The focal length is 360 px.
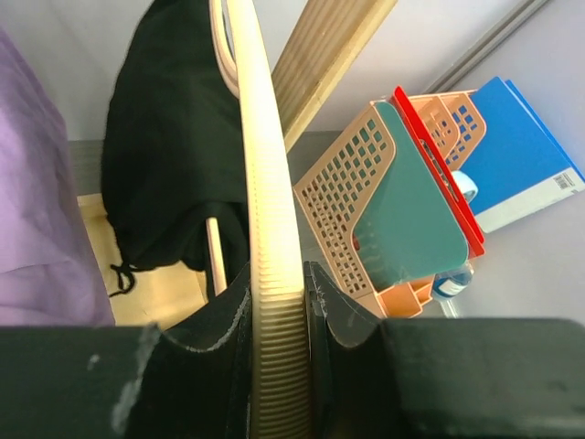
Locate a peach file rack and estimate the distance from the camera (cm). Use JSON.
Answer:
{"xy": [339, 192], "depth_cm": 62.5}

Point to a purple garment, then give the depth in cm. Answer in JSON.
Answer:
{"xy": [37, 210], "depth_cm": 21.6}

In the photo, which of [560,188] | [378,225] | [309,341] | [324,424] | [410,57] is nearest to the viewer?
[324,424]

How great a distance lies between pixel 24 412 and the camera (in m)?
0.03

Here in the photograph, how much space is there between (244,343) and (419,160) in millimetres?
443

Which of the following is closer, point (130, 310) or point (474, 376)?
point (474, 376)

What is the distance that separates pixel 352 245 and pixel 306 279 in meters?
0.53

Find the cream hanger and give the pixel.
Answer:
(265, 182)

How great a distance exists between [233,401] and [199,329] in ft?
0.06

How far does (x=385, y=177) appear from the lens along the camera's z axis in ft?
1.75

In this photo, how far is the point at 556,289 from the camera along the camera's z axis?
0.68 m

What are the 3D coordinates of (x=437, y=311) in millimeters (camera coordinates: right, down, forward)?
(315, 197, 782)

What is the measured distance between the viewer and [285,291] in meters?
0.10

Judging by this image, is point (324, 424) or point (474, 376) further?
point (324, 424)

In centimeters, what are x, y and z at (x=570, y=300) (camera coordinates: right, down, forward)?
(51.5, 14.6, 65.8)

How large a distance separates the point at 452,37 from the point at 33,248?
29.13 inches

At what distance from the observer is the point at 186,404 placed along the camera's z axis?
4.5 cm

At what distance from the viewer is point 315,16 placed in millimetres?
211

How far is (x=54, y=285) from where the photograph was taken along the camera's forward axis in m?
0.21

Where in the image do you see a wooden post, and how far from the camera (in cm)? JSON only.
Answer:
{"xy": [329, 63], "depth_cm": 21.3}

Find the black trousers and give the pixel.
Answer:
(164,165)

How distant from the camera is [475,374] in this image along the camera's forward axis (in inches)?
1.25

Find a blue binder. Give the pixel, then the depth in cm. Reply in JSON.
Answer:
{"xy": [521, 155], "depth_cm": 64.2}
